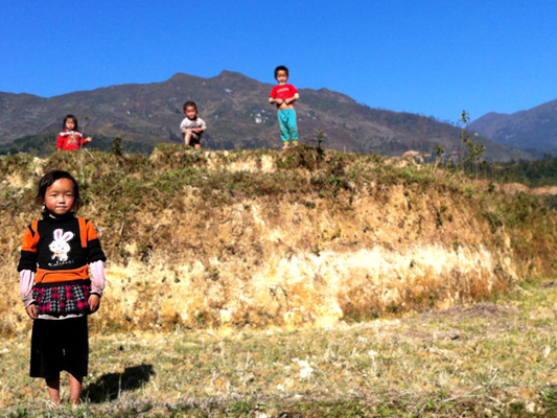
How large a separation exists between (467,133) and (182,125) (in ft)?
34.6

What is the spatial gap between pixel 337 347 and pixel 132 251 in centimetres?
464

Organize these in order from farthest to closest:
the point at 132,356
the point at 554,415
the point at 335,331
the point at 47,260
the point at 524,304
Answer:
1. the point at 524,304
2. the point at 335,331
3. the point at 132,356
4. the point at 47,260
5. the point at 554,415

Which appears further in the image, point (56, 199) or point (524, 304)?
point (524, 304)

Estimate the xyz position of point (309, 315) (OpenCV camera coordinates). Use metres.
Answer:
(0.64, 2.14, 9.61)

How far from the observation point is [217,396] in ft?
15.3

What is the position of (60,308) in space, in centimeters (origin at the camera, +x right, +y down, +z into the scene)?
(-202, 92, 451)

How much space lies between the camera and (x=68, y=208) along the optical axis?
4.69m

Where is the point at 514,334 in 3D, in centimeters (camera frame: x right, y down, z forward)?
(385, 205, 761)

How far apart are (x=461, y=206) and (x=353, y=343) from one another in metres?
7.70

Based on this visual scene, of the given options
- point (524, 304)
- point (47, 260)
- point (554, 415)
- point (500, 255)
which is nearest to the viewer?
point (554, 415)

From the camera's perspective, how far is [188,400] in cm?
408

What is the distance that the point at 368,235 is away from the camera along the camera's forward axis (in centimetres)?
1108

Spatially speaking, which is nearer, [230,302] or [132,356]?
[132,356]

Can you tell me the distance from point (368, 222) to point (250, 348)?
4968mm

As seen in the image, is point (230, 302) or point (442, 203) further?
point (442, 203)

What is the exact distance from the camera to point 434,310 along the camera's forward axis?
10371 millimetres

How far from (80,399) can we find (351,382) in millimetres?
3020

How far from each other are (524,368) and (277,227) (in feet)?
18.9

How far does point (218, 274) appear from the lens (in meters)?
9.59

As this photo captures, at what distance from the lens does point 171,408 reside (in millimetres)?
3906

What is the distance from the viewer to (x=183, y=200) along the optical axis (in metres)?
10.4

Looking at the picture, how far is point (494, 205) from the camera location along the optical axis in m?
16.3
